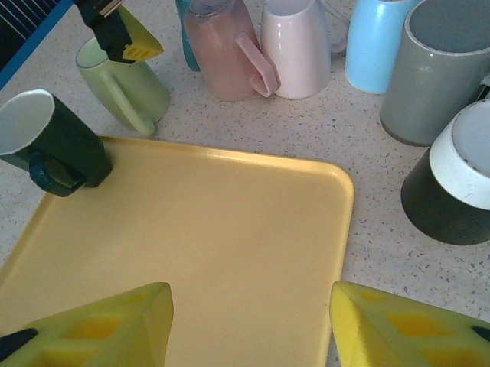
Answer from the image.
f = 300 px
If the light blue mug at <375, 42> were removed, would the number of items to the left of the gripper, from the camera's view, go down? no
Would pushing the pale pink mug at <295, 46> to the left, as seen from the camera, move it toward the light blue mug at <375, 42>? no
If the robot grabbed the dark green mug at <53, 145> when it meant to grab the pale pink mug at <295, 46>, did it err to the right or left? left
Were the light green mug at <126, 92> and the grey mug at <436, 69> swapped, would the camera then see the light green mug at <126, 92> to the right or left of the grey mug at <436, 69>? right
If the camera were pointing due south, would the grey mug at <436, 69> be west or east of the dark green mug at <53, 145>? west
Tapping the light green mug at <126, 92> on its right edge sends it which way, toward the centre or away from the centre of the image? away from the centre
